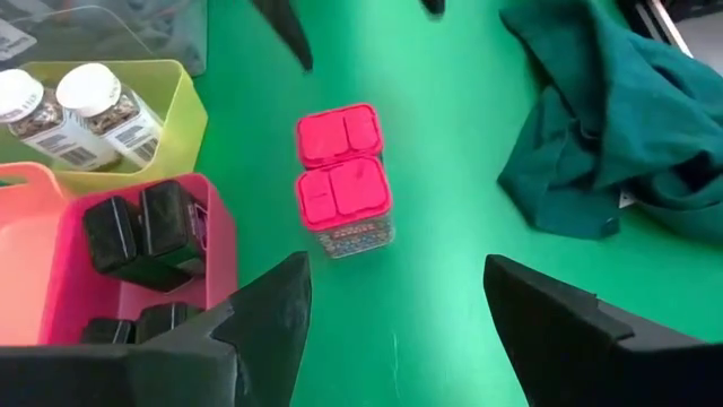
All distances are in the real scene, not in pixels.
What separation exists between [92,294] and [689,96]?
53.9 cm

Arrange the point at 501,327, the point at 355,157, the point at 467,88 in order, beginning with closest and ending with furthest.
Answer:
the point at 501,327 < the point at 355,157 < the point at 467,88

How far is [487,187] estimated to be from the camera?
1.135 ft

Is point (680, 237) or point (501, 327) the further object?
point (680, 237)

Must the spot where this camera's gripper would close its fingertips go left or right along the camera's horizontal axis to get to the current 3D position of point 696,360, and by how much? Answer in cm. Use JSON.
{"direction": "right", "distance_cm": 3.1}

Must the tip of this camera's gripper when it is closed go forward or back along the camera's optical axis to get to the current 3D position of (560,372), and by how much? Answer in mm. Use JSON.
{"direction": "back", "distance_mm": 37}

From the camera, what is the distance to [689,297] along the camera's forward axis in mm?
292

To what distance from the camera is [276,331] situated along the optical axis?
7.4 cm

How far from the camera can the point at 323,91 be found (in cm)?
41.0

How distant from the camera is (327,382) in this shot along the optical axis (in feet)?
0.959

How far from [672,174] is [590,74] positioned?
111 mm

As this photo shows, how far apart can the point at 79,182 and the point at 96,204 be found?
0.189 ft

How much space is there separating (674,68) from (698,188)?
117 mm

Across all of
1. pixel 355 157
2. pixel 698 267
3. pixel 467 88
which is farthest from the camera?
pixel 467 88

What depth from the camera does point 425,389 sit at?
0.284 meters

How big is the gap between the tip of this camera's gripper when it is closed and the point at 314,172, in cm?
17.6

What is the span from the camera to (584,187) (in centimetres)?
32.0

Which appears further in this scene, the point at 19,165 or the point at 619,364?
the point at 19,165

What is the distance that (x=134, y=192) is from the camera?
0.972 ft

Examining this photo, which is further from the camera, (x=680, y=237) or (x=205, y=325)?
(x=680, y=237)

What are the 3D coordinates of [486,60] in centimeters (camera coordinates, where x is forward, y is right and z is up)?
(40.6, 13.4, 16.2)

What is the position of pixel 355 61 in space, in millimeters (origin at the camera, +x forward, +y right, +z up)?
(424, -13, 168)

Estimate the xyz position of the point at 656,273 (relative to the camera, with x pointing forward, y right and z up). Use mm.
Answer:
(301, 242, -56)

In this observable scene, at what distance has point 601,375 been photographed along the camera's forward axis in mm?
62

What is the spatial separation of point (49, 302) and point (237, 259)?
5.47 inches

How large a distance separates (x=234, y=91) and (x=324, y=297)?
0.264 metres

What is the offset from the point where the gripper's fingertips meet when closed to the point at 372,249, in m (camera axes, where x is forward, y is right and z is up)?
(0.222, -0.005, -0.020)
